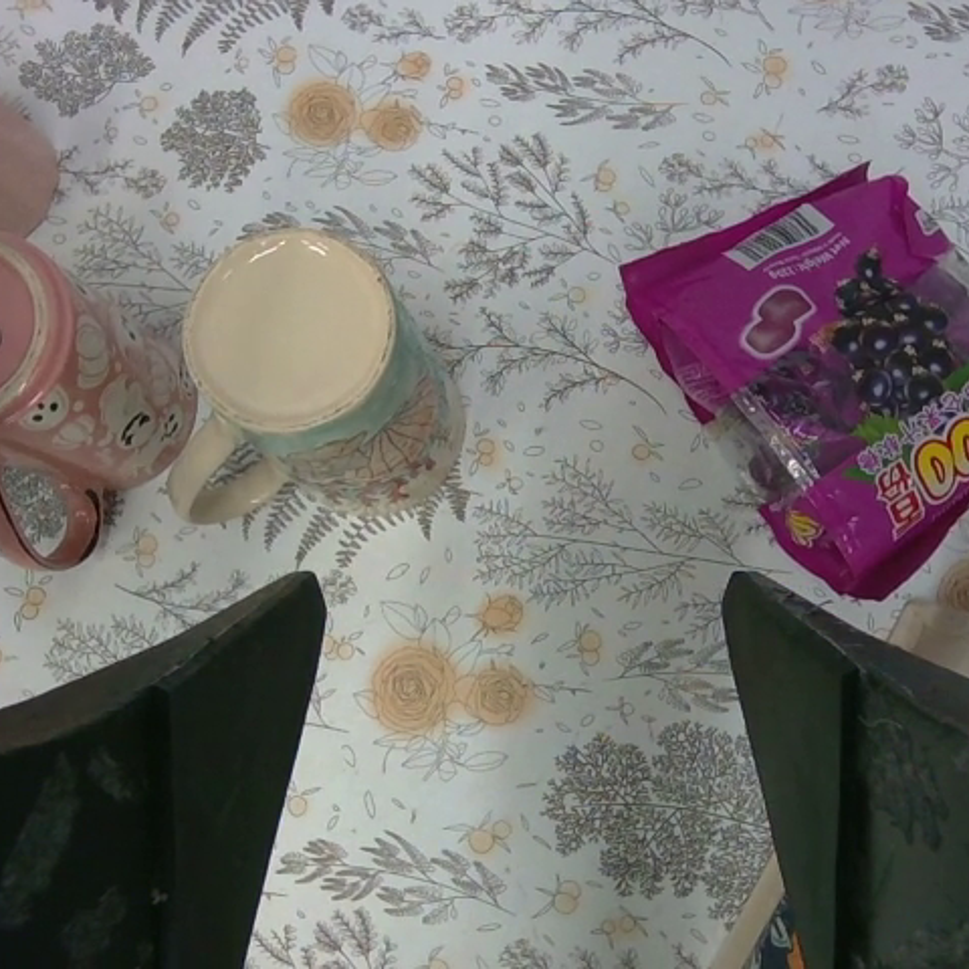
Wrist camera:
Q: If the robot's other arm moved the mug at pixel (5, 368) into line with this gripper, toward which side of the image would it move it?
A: Right.
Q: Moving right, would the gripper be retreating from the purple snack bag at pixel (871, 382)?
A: No.
